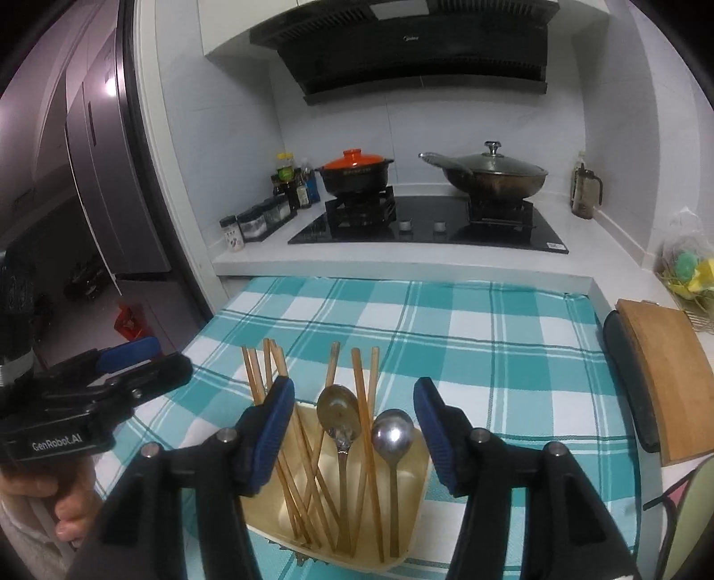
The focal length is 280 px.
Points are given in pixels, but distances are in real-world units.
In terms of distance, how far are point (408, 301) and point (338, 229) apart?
0.349m

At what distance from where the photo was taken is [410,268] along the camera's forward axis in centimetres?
57.3

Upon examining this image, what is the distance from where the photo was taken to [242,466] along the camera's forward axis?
72 millimetres

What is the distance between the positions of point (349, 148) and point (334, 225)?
443mm

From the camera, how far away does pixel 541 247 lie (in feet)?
1.709

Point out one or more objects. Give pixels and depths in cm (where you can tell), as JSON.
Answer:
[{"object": "teal checked tablecloth", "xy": [491, 339], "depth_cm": 41.8}, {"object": "fridge", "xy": [112, 179]}, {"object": "cream utensil holder", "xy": [413, 486]}, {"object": "wooden cutting board", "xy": [665, 375]}]

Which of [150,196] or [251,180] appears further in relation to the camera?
[251,180]

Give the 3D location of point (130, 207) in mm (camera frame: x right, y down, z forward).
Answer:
(-801, -365, 698)

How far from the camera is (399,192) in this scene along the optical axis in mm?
1005

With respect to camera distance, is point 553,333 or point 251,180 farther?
point 251,180

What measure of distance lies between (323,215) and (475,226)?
19.75 inches

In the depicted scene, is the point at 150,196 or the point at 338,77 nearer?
the point at 150,196

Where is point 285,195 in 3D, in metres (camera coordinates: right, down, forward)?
(-0.255, -0.428, 0.957)

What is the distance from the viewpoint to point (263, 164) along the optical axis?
3.088 ft

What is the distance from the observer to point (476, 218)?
681mm

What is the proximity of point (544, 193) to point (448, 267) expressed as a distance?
703 mm

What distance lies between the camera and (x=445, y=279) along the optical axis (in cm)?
55.5

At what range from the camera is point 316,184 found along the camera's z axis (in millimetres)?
1086
